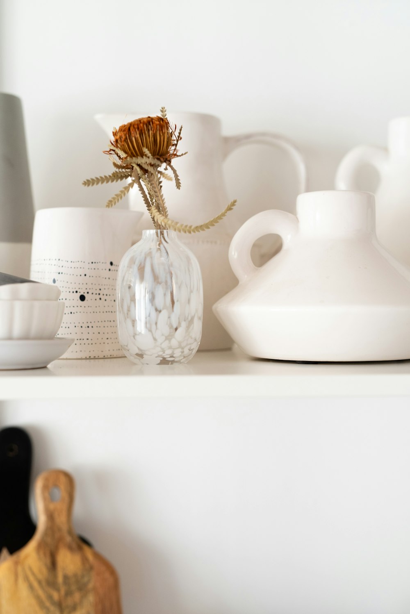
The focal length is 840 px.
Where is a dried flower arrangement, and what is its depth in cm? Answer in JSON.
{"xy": [145, 168], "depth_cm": 74.5}
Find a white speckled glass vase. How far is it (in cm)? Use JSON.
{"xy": [159, 300], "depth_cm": 75.1}
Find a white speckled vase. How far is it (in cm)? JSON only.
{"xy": [84, 271], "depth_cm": 80.0}
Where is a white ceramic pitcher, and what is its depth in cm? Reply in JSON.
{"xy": [206, 200], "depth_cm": 86.6}
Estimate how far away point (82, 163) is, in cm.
96.8
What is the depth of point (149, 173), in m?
0.750
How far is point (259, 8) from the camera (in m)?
0.977
